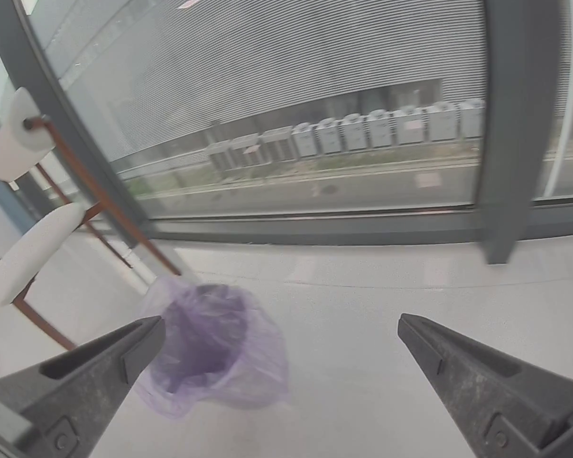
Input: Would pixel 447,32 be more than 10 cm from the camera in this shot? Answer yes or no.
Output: yes
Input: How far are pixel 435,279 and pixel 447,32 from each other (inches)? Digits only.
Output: 21.1
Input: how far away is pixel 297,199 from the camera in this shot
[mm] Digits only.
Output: 746
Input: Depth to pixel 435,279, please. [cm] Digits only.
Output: 54.0
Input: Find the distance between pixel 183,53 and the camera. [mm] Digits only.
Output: 507
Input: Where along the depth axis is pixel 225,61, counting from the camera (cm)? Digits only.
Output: 50.0
